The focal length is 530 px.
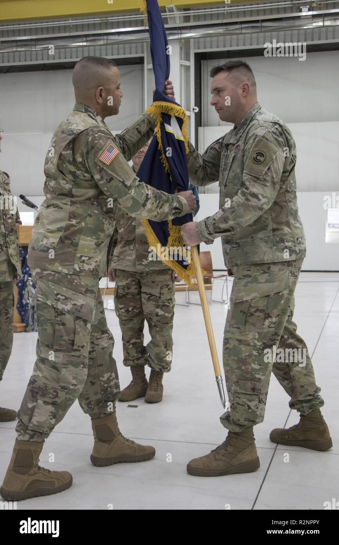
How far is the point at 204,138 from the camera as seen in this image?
43.8ft

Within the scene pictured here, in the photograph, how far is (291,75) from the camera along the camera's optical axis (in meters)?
12.9

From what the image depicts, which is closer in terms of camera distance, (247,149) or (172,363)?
(247,149)

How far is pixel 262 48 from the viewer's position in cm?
1250

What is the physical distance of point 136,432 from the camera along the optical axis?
9.43 ft

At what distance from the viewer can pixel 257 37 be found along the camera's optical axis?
12.3m

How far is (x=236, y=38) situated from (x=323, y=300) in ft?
24.6

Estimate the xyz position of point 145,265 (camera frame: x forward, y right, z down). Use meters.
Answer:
(3.37, -0.16, -0.04)

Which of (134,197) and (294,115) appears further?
(294,115)

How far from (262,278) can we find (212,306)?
5.40m

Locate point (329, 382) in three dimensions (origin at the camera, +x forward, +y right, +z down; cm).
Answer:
(373, 113, 78)

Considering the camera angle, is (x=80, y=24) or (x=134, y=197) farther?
(x=80, y=24)

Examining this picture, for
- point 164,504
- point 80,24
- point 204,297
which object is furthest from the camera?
point 80,24

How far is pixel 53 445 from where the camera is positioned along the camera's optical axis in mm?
2701

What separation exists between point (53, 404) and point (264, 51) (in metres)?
12.1

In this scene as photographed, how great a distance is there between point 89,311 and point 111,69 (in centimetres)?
103

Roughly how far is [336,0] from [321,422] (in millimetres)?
9903

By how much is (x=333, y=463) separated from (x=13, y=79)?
1374 centimetres

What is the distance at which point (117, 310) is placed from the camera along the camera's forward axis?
3518 mm

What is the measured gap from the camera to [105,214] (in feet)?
7.38

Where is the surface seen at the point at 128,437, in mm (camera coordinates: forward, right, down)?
(2793, -216, 873)

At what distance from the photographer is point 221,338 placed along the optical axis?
212 inches

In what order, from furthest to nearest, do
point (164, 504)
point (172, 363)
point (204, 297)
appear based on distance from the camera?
1. point (172, 363)
2. point (204, 297)
3. point (164, 504)
